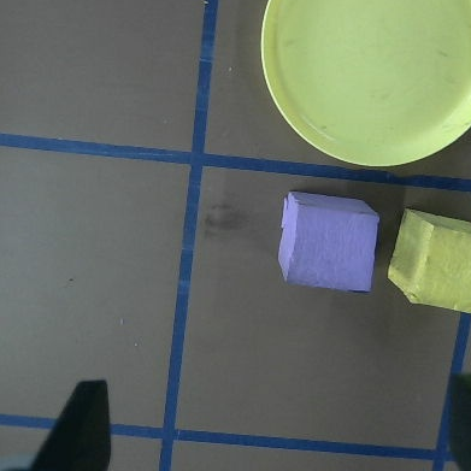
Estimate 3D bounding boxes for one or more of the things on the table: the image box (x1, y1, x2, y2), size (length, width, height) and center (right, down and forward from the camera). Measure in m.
1. purple cube: [278, 192, 379, 292]; [0.064, 0.062, 0.059]; [0.066, -0.001, 0.424] m

